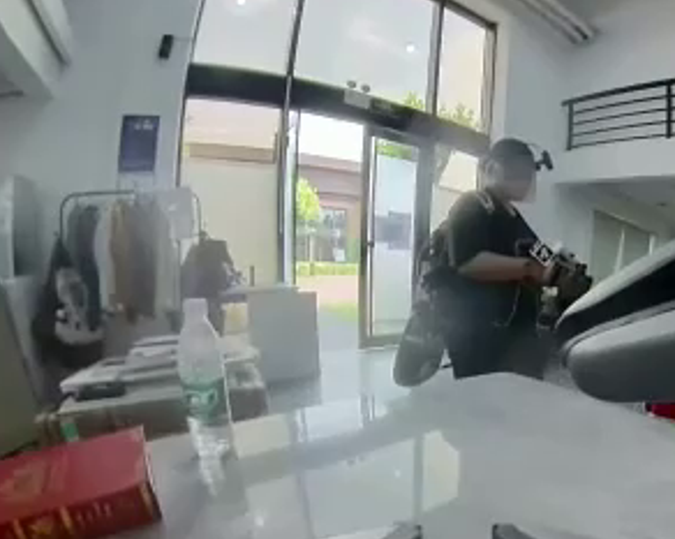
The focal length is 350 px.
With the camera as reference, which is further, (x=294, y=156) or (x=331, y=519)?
(x=294, y=156)

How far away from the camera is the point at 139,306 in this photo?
8.450ft

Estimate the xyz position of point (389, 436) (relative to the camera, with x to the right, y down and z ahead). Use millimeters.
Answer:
(75, 272, 532)

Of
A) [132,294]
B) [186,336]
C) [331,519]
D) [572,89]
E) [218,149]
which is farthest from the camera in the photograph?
[572,89]

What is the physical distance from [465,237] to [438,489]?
0.982 m

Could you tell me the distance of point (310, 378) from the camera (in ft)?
10.496

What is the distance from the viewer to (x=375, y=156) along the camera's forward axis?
4078 mm

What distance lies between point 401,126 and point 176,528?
434.3 cm

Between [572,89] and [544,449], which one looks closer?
[544,449]

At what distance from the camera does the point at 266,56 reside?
11.943 feet

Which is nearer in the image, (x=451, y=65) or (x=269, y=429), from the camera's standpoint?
(x=269, y=429)

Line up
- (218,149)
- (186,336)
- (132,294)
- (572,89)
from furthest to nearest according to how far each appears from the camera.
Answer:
(572,89), (218,149), (132,294), (186,336)

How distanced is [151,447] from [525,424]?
65.6cm

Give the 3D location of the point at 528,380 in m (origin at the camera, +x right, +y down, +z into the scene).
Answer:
(0.469, 0.269, 0.754)

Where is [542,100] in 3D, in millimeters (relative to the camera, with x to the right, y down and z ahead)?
(2771, -2657, 4531)

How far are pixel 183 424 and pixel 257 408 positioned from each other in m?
0.448

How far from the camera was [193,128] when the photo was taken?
3.444m

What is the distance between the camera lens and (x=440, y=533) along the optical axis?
0.293 m

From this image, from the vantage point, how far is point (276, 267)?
12.037ft

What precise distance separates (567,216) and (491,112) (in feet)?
6.654

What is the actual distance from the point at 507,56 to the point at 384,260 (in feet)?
11.022

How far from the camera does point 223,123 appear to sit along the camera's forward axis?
3561 mm

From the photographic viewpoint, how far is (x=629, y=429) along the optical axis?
445 millimetres
